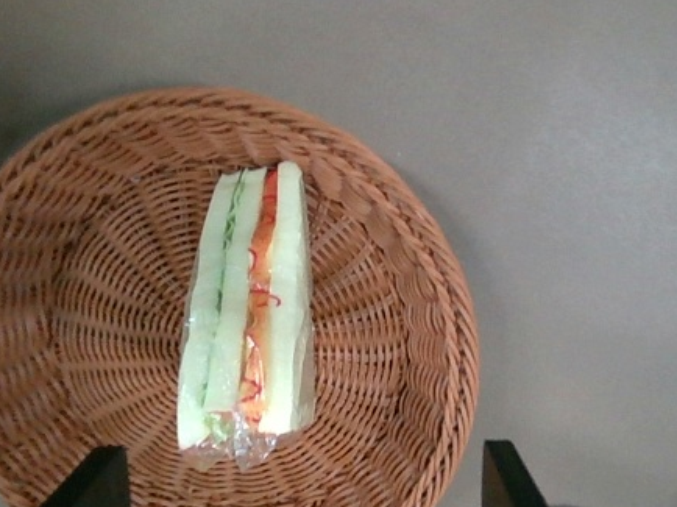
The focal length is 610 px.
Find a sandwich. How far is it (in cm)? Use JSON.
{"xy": [247, 317], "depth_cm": 26.9}
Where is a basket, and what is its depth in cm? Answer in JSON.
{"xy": [58, 278], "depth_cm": 35.6}
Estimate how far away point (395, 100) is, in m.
0.343
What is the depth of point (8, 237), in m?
0.319
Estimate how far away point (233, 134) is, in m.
0.310
